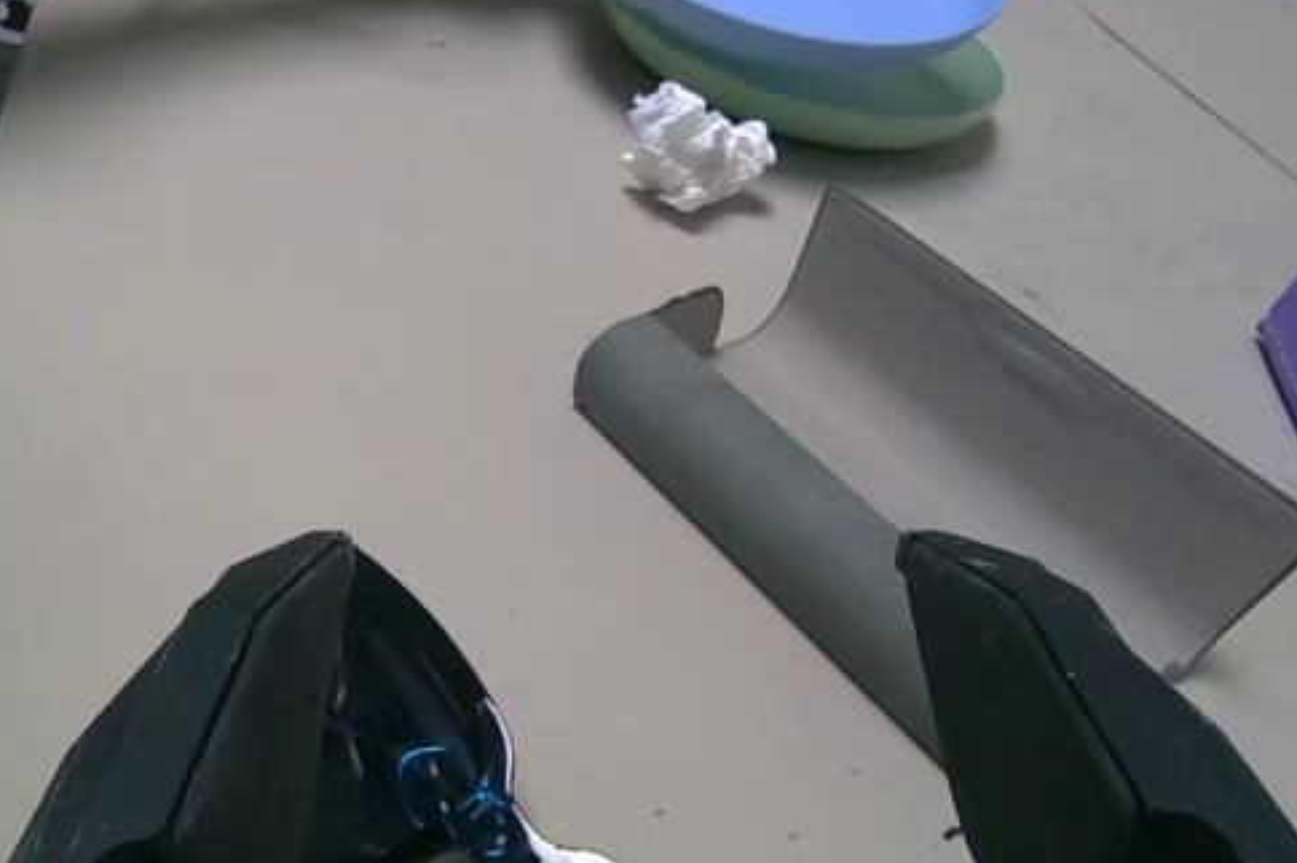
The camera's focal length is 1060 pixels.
The tissue at (695, 156) — how wide is it in reality?
4.6 cm

Measure how far the green plate at (909, 105) and the tissue at (695, 156) are from each other.
12.1 cm

Please tell me the depth of the green plate at (909, 105) as seen from the camera.
42.4 cm

